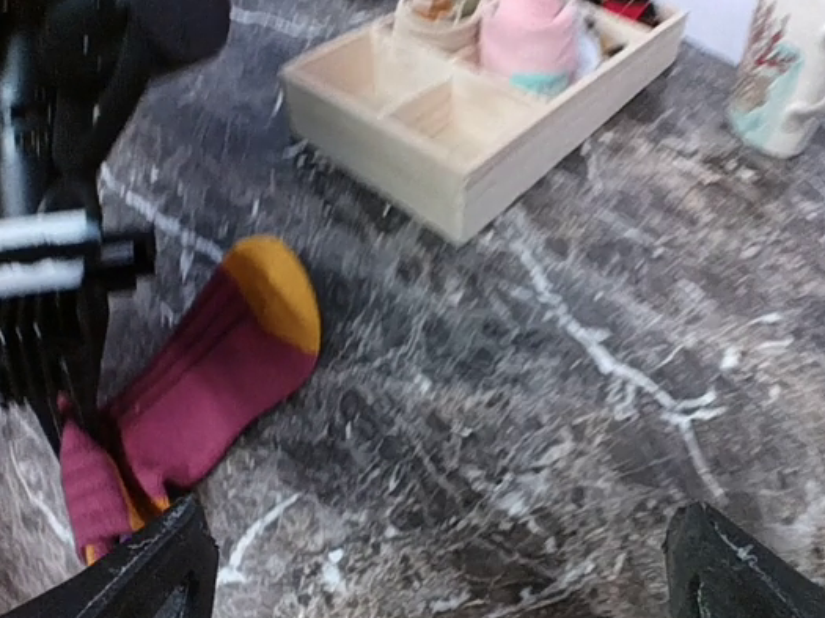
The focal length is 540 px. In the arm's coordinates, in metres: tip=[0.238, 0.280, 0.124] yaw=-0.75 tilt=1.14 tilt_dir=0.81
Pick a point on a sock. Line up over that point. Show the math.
Sock: at (241, 351)
Spot straight below the gripper: (442, 593)
Error right in the image ≈ -0.097 m
Error up in the image ≈ 0.105 m
Image right, in the arm's axes = (cos(yaw), sin(yaw)) = (cos(-0.75), sin(-0.75)) = (0.732, -0.682)
Image up, in the arm's axes = (-sin(yaw), cos(yaw)) = (0.682, 0.732)
Move = error right · image right + error up · image up = -0.097 · (0.732, -0.682) + 0.105 · (0.682, 0.732) = (0.001, 0.143) m
Goal = tip + move = (0.238, 0.280) + (0.001, 0.143) = (0.239, 0.423) m
Distance to move = √(0.001² + 0.143²) = 0.143 m
Lined up already (within 0.02 m)? 0.143 ≥ 0.02, so no
